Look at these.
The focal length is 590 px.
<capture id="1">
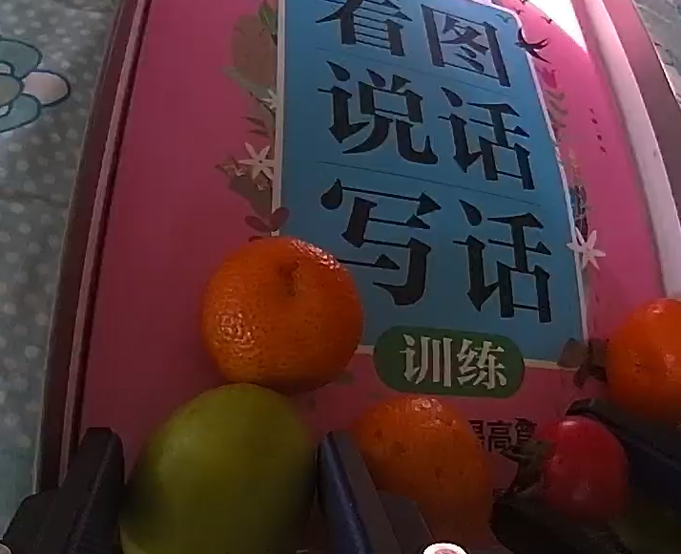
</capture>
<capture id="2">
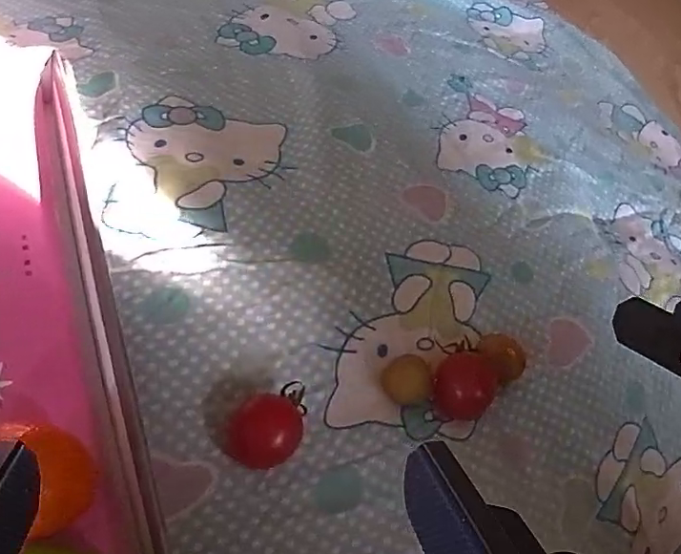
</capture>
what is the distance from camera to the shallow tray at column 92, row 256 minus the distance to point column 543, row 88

Just about -277 millimeters.

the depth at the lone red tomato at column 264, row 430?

Depth: 220 millimeters.

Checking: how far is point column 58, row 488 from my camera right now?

160 millimeters, roughly.

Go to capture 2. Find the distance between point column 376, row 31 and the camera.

Its depth is about 460 millimeters.

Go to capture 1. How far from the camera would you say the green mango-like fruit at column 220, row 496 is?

That's 103 millimeters.

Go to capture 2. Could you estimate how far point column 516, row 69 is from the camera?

503 millimeters, roughly.

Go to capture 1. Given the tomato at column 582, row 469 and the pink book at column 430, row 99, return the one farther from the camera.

I'd go with the pink book.

